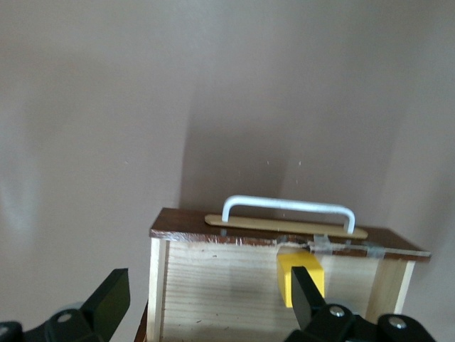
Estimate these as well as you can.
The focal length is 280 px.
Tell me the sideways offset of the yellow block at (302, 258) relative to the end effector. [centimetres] right by 10.9 centimetres
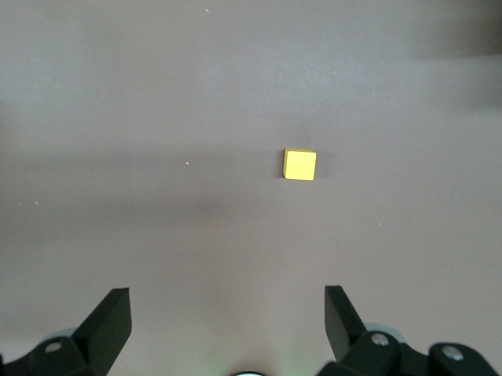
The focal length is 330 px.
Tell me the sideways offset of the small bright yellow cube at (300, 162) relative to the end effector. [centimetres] right by 10.2 centimetres
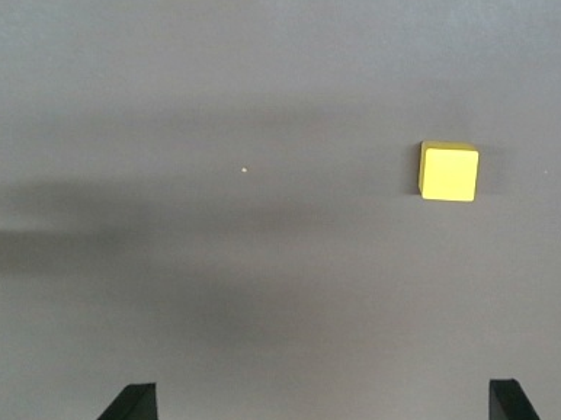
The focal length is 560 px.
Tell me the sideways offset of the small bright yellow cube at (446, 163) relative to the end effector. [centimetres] right by 9.6 centimetres
